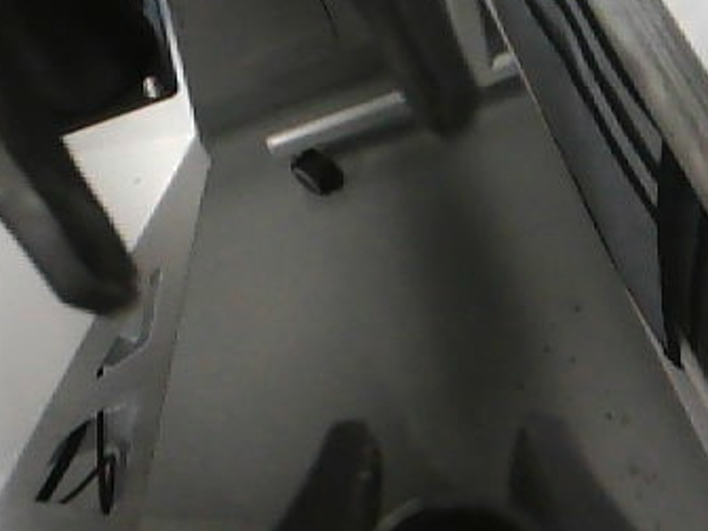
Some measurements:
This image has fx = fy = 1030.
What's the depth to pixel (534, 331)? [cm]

~120.6 centimetres

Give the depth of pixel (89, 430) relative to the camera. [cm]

~51.5 centimetres

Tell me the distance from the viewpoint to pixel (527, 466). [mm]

~101 millimetres

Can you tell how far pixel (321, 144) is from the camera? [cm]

~139.8 centimetres

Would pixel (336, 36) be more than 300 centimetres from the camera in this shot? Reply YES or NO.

NO

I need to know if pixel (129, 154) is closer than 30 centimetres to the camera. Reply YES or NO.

NO

